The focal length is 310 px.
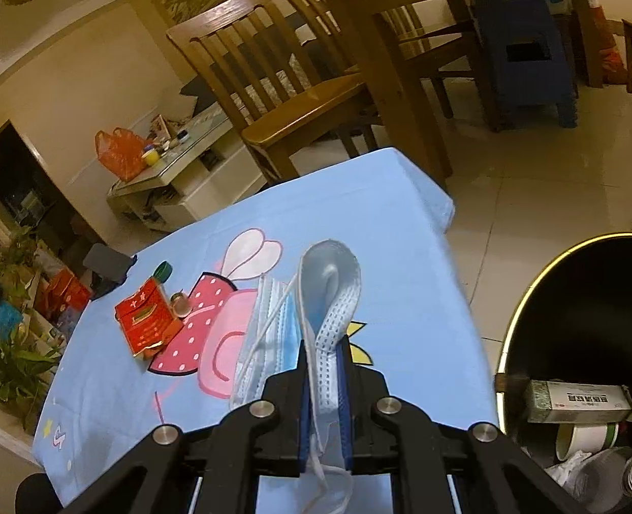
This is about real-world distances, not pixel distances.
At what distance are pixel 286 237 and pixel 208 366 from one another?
0.145 m

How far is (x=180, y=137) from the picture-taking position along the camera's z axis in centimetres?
142.1

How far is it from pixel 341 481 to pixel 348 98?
2.730 feet

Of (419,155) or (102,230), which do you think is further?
(102,230)

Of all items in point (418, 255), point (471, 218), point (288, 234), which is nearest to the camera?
point (418, 255)

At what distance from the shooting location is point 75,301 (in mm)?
1656

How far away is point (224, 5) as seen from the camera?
0.843 m

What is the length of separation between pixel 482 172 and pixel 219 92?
3.175 ft

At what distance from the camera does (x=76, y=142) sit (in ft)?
8.062

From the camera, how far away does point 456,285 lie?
0.615 feet

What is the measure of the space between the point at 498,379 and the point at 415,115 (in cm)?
71.6

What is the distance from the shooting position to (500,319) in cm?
60.4

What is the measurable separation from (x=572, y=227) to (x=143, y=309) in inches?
38.40

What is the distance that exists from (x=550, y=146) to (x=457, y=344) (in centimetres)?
119.4

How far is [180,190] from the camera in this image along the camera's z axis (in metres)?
1.340

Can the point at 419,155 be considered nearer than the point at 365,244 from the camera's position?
No

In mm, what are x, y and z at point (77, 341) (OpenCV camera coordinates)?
(-429, 147, 425)

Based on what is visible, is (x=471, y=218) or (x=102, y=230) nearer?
(x=471, y=218)

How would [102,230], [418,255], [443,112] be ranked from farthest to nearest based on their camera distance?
1. [102,230]
2. [443,112]
3. [418,255]

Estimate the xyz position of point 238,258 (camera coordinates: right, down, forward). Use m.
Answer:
(-0.081, 0.001, 0.321)

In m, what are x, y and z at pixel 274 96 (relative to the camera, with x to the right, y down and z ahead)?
(-0.160, -0.614, 1.079)

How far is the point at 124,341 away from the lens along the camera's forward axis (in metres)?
0.333

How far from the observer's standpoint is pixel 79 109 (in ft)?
7.806
